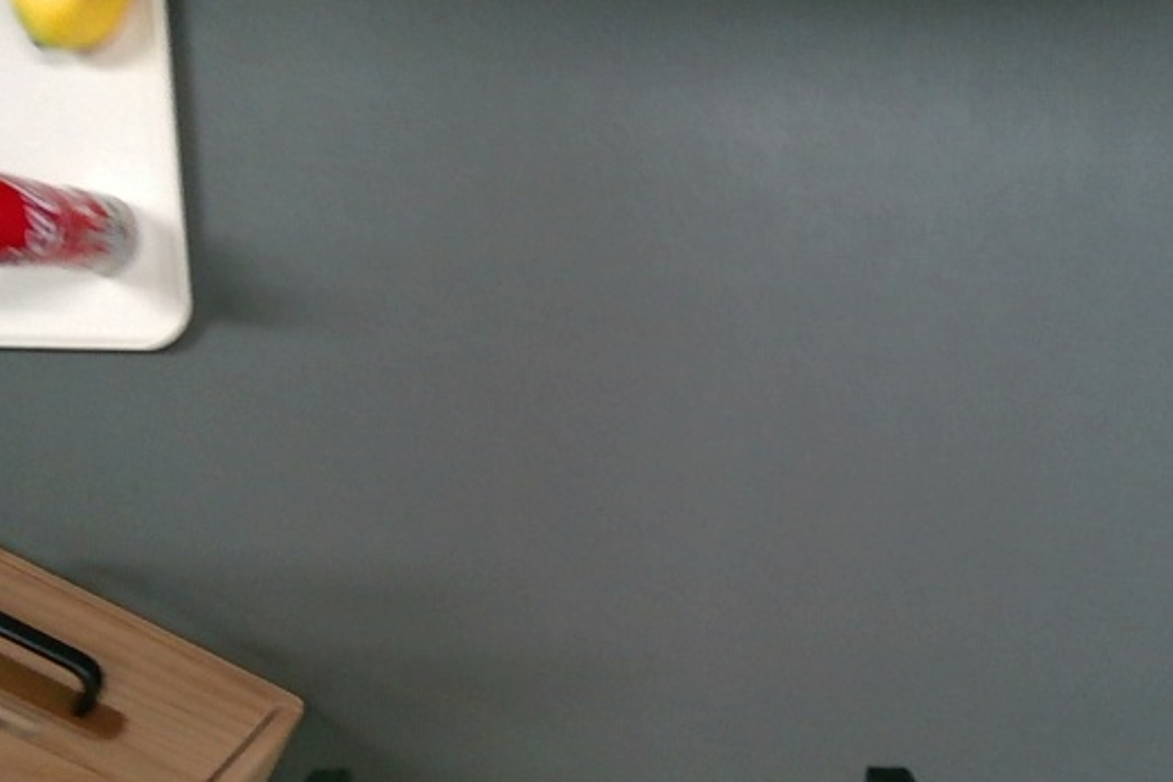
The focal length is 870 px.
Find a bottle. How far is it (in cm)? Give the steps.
Location: (28, 221)
Endpoints: (21, 265), (37, 183)
Size in the image = √((37 - 21)² + (265 - 183)²) = 84 px
True size ≈ 4.7 cm
Depth = focal length × true size / size in the image = 870 × 4.7 / 84 = 48.7 cm
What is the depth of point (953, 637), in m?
0.652
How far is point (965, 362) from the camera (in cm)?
61.2
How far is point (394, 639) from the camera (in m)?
0.629
